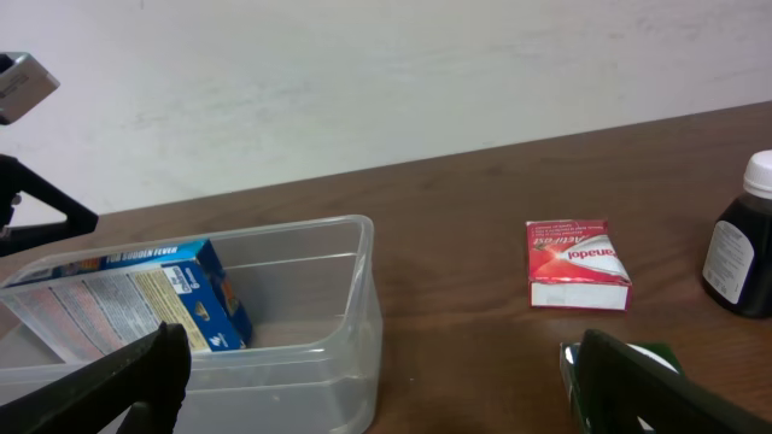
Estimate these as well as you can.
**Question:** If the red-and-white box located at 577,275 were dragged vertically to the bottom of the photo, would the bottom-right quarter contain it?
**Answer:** yes

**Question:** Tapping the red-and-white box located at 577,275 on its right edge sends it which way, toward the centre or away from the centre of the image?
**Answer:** toward the centre

